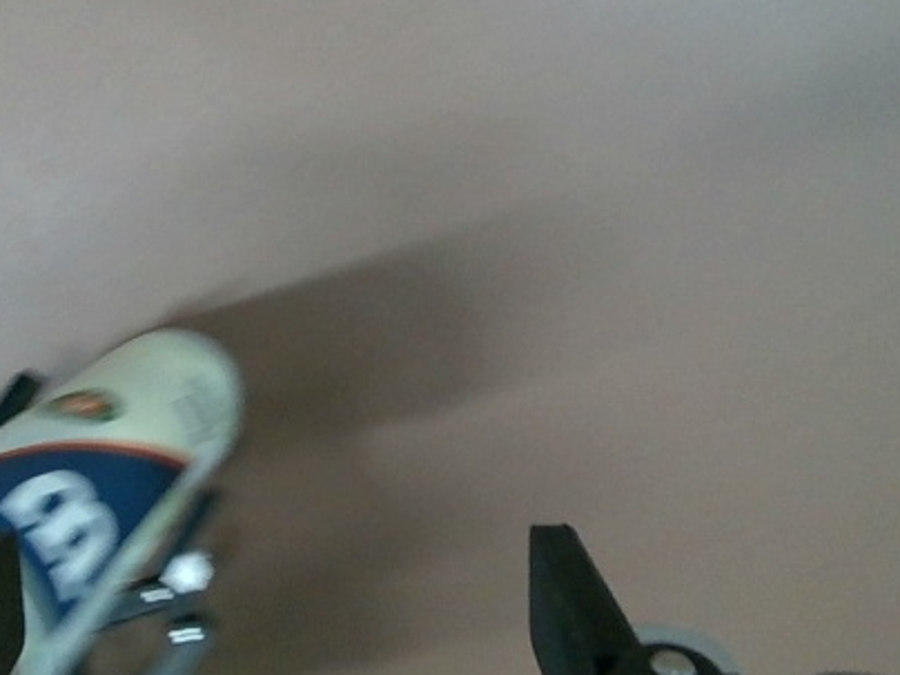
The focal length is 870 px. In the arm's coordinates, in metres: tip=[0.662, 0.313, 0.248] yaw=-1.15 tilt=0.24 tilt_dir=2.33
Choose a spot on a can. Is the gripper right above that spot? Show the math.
Can: pixel (96, 471)
Going straight down, the gripper lands at: (422, 254)
Error right in the picture ≈ -0.095 m
Error up in the picture ≈ -0.047 m
Picture right, in the arm's axes = (cos(yaw), sin(yaw)) = (cos(-1.15), sin(-1.15)) = (0.408, -0.913)
Picture up, in the arm's axes = (-sin(yaw), cos(yaw)) = (0.913, 0.408)
Move = error right × picture right + error up × picture up = -0.095 × (0.408, -0.913) + (-0.047) × (0.913, 0.408) = (-0.082, 0.068) m
Target = tip + move = (0.662, 0.313) + (-0.082, 0.068) = (0.580, 0.381) m
Distance to move = √((-0.082)² + 0.068²) = 0.107 m
Lined up (within 0.02 m)? 0.107 ≥ 0.02, so no
